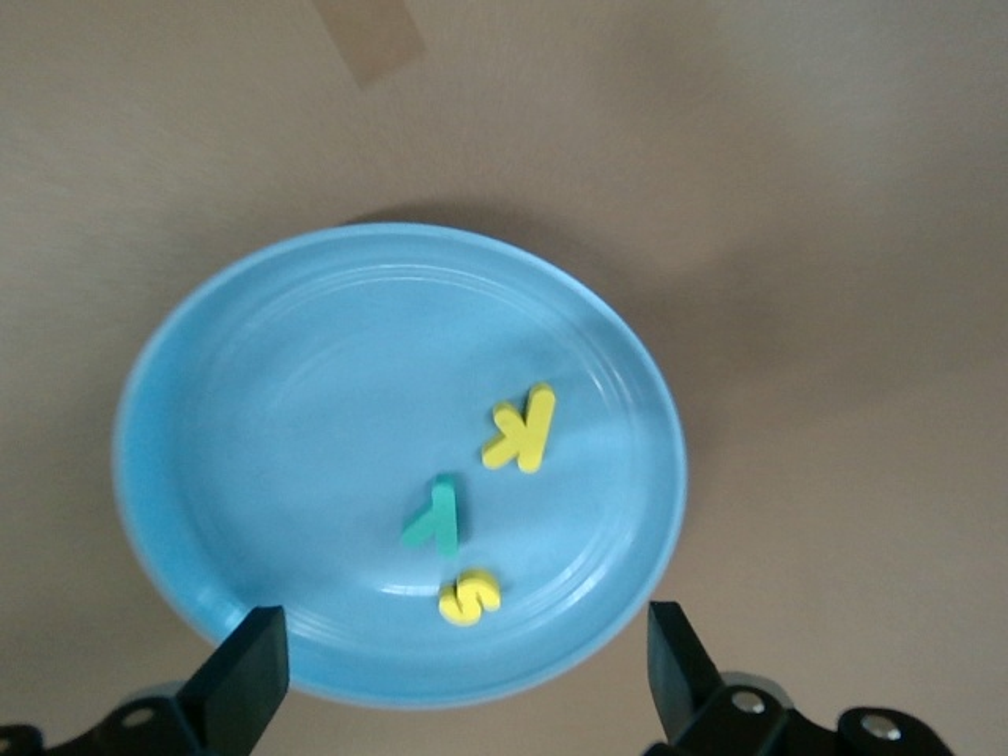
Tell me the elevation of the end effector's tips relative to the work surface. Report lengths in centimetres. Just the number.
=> 8.0
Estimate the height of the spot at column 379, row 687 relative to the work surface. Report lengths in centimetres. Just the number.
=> 1.9
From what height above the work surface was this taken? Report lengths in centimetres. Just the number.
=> 20.9
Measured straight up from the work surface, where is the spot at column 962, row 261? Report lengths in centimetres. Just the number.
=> 0.0
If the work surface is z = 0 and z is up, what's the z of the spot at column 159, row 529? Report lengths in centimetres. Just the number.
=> 2.1
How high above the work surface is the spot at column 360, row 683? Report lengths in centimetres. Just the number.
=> 1.9
